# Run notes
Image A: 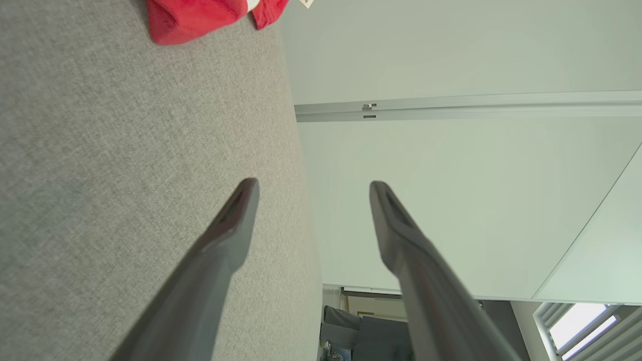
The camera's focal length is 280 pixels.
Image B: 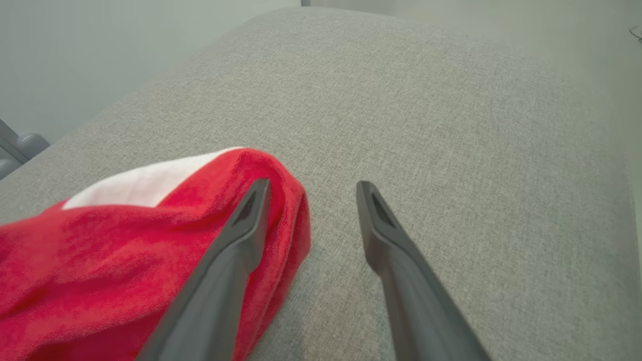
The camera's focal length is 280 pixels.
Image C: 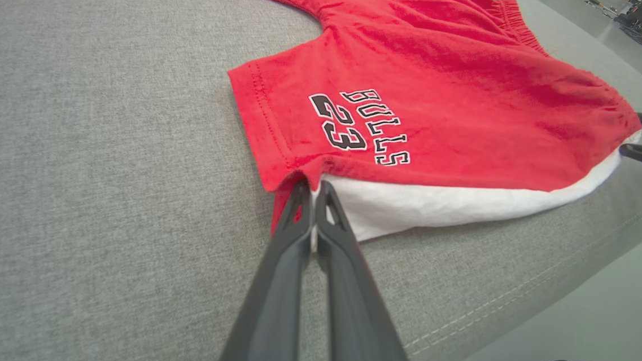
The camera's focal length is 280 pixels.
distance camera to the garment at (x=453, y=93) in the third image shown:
7.9 inches.
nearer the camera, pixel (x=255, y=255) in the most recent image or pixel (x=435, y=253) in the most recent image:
Pixel (x=255, y=255) in the most recent image.
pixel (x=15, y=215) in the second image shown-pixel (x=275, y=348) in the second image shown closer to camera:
Pixel (x=275, y=348) in the second image shown.
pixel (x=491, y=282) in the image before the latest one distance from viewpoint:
5.8 inches.
